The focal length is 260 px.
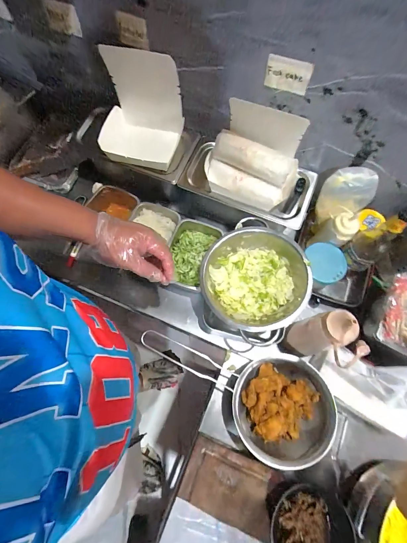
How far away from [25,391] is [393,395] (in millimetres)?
610

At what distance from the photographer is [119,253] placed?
423mm

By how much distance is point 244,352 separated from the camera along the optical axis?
64.9cm

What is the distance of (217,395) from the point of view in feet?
2.03

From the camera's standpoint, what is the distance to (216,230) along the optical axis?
2.290ft

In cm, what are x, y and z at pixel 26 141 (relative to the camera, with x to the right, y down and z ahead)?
(-54.1, -39.7, 80.2)

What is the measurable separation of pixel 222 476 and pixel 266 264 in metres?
0.46

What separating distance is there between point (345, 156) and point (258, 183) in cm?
20.6

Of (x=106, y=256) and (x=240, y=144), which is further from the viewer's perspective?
(x=240, y=144)

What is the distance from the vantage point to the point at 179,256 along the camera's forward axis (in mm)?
679

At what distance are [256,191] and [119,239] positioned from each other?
358mm

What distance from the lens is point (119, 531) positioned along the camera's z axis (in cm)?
123.2

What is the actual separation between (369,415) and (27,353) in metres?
0.65

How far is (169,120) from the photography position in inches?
27.64

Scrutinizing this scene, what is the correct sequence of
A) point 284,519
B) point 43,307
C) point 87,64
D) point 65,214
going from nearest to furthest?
point 43,307
point 65,214
point 284,519
point 87,64

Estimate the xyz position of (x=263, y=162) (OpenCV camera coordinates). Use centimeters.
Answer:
(13.1, -23.8, 57.3)

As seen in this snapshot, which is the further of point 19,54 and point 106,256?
point 19,54

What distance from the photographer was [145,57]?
1.795 feet

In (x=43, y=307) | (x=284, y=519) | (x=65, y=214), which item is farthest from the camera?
(x=284, y=519)

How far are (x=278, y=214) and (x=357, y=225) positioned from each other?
0.577 ft

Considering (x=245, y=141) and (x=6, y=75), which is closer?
(x=245, y=141)

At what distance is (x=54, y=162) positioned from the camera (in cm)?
80.8

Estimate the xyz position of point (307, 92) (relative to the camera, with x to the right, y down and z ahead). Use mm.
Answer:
(203, -349, 510)
